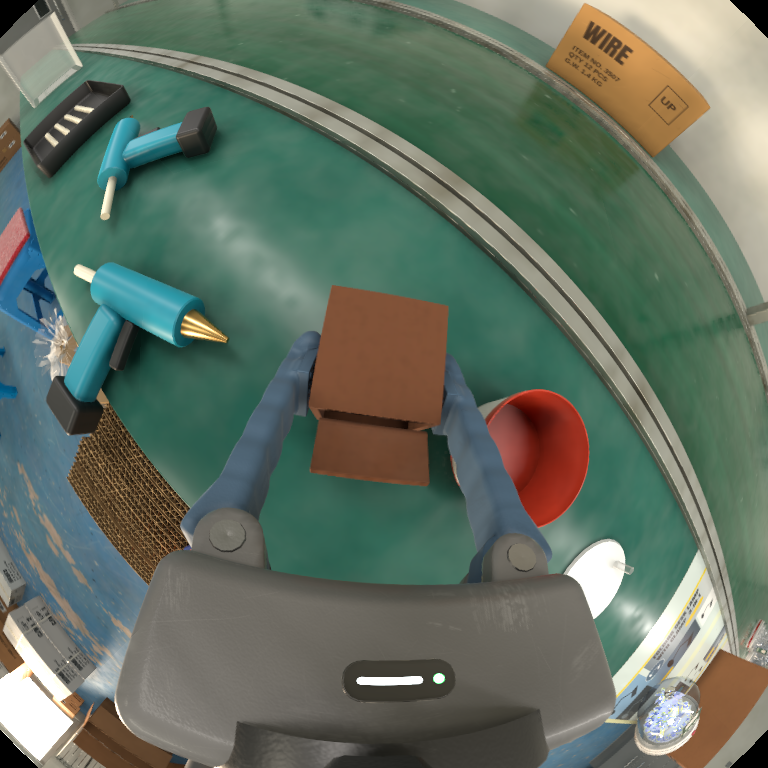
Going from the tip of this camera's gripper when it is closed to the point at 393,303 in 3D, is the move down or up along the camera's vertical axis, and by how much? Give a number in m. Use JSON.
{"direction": "up", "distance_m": 0.030}

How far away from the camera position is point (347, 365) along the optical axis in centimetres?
13.7

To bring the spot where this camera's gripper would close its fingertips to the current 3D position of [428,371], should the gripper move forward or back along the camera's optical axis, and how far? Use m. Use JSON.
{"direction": "back", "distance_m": 0.034}

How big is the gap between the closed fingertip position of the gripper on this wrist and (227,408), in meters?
0.115

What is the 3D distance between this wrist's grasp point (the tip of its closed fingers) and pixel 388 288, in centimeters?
8.5

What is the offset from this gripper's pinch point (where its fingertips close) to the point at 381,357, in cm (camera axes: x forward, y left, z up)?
(-3.6, -0.4, 0.3)

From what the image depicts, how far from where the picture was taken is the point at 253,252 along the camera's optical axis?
22.1 cm

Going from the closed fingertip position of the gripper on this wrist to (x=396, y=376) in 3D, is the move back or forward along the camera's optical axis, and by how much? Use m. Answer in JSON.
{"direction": "back", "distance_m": 0.037}

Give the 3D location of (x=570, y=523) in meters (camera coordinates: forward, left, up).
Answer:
(0.228, -0.169, -0.127)

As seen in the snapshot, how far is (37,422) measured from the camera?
2.507ft

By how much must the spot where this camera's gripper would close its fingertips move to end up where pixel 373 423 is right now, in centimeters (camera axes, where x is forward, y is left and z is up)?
(0.8, 0.1, -3.2)

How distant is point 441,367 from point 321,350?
0.056m

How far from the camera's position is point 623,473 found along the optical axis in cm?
24.2

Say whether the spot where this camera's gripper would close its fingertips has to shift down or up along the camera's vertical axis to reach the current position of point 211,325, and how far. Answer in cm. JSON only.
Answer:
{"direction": "up", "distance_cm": 3.1}

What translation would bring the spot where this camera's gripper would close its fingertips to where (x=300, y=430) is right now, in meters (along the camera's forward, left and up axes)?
(0.034, 0.053, -0.041)

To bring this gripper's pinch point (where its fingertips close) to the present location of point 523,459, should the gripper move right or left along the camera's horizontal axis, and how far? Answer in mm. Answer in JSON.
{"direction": "right", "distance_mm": 116}

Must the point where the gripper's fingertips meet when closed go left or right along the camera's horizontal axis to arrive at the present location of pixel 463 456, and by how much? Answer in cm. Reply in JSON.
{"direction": "right", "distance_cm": 3.8}

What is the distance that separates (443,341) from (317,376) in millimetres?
61

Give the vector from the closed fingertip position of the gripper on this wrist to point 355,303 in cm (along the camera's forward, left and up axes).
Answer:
(-3.2, 0.9, 3.0)

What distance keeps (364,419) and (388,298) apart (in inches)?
2.91
